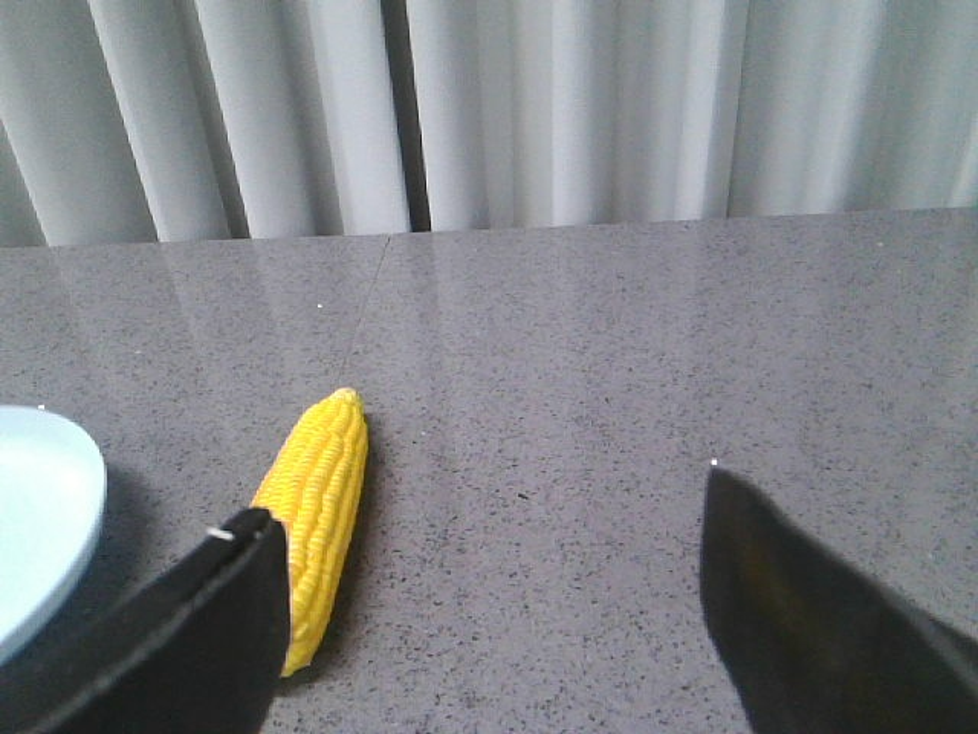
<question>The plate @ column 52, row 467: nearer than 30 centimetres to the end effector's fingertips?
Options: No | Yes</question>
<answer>No</answer>
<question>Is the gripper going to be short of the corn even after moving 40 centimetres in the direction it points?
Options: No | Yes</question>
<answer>No</answer>
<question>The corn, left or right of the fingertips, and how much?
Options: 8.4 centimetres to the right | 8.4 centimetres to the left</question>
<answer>8.4 centimetres to the left</answer>
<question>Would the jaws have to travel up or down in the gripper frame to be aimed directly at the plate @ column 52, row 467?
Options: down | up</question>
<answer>down</answer>
